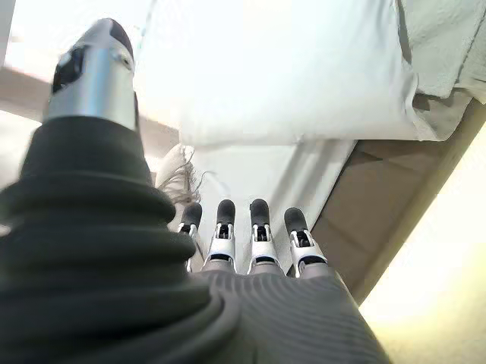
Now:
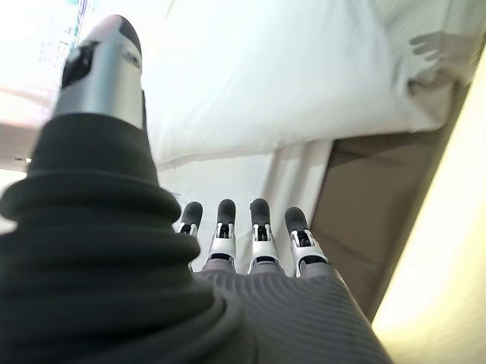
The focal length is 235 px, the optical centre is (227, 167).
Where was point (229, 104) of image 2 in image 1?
[265, 100]
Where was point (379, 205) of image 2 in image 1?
[381, 204]
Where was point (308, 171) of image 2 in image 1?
[327, 166]
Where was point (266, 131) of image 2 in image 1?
[291, 127]
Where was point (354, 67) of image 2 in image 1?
[369, 81]
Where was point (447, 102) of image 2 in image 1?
[460, 120]
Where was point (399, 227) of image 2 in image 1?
[394, 225]
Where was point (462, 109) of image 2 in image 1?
[479, 128]
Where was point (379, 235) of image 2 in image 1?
[375, 229]
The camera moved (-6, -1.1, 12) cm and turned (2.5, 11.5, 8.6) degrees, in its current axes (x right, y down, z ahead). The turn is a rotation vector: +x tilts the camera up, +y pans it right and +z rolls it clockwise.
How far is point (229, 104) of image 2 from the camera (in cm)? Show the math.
In image 1: (265, 100)
Lens distortion: small
Corrected for the turn = (265, 100) rotated by (-2.5, -11.5, -8.6) degrees = (208, 110)
Parallax in x = 208 − 229 = -21 px
Pixels from centre = 208 − 227 = -19 px
Depth = (focal length × move right − pixels from centre × move ahead) / parallax = (235 × (-6) − (-19) × 12) / (-21) = (-1410 − (-228)) / (-21) = -1182 / (-21) = 56.3 cm
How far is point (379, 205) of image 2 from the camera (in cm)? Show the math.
In image 1: (381, 204)
Lens distortion: small
Corrected for the turn = (381, 204) rotated by (-2.5, -11.5, -8.6) degrees = (325, 192)
Parallax in x = 325 − 379 = -54 px
Pixels from centre = 325 − 227 = 98 px
Depth = (focal length × move right − pixels from centre × move ahead) / parallax = (235 × (-6) − 98 × 12) / (-54) = (-1410 − 1176) / (-54) = -2586 / (-54) = 47.9 cm
